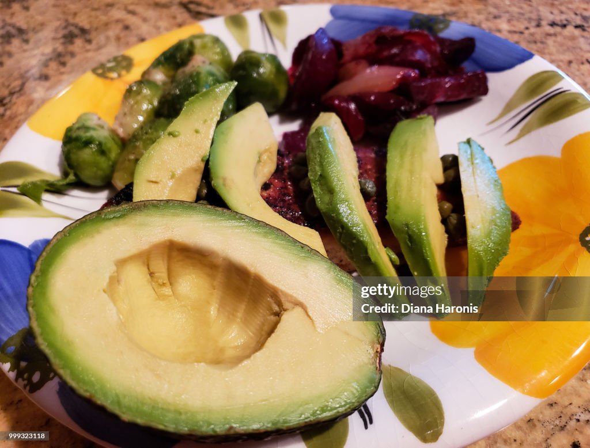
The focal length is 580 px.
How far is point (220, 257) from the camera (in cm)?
17.5
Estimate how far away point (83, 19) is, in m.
0.37
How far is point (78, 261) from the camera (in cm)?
16.6
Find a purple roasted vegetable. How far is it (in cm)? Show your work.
Location: (449, 88)
Endpoints: (409, 93), (487, 82)
Size in pixels = sqrt((487 - 409)**2 + (93 - 82)**2) = 79 px
True size ~ 3.7 cm
Depth = focal length * true size / size in pixels = 580 * 3.7 / 79 = 27.2 cm
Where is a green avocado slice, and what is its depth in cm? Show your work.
Location: (345, 197)
Endpoints: (317, 120), (400, 302)
Size in pixels = sqrt((400 - 317)**2 + (302 - 120)**2) = 200 px
True size ~ 7.4 cm
Depth = focal length * true size / size in pixels = 580 * 7.4 / 200 = 21.5 cm
